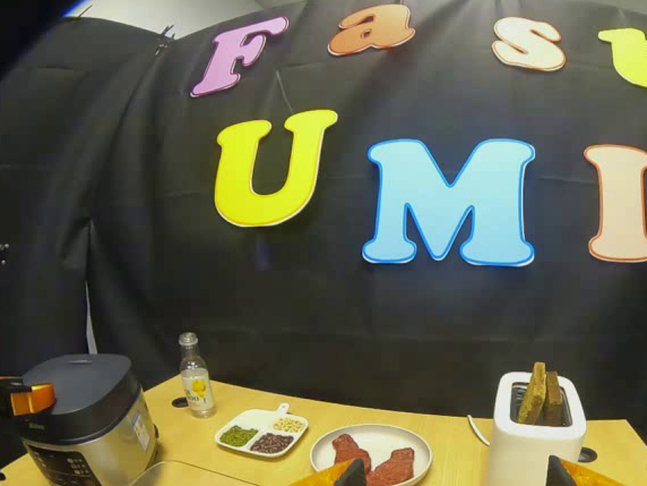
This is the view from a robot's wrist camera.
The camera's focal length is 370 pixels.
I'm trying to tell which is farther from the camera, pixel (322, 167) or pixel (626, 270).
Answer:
pixel (322, 167)
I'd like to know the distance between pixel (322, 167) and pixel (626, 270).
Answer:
74.2 cm
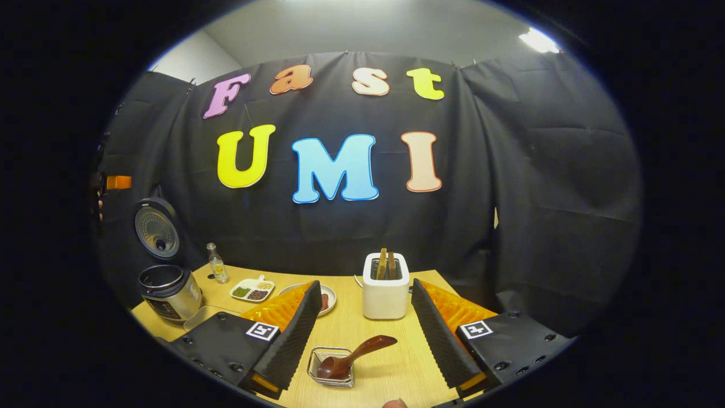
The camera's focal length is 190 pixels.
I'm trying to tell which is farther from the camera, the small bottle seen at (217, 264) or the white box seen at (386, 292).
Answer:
the small bottle
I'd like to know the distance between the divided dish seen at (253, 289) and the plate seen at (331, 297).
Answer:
32.2 cm
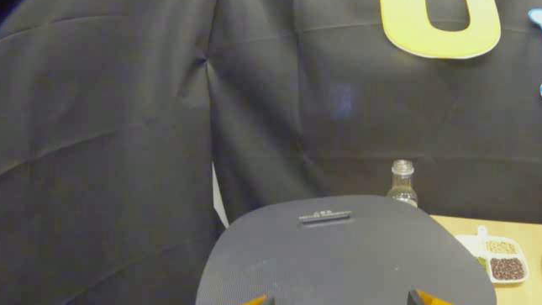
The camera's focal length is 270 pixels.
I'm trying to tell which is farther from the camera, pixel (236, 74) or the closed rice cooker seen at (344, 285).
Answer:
pixel (236, 74)
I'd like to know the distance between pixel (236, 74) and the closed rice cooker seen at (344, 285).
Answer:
80.6 cm
